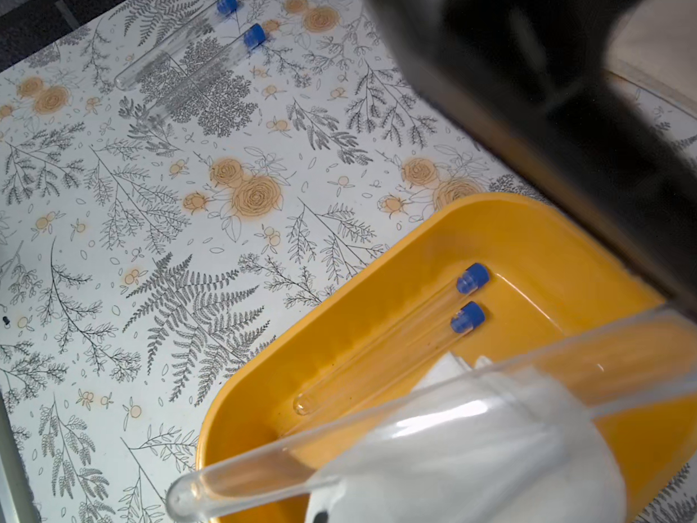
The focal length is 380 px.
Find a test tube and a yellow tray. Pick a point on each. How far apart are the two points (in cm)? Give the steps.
Test tube: at (421, 335), depth: about 25.1 cm
Yellow tray: at (560, 289), depth: about 24.1 cm
Offset in the image plane: about 9.1 cm
Depth offset = 25.1 - 24.1 = 1.0 cm
Straight-line distance = sqrt(offset in the image plane^2 + depth offset^2) = sqrt(9.1^2 + 1.0^2) = 9.2 cm
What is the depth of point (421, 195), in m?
0.286
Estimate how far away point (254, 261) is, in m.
0.261
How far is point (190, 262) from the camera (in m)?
0.262
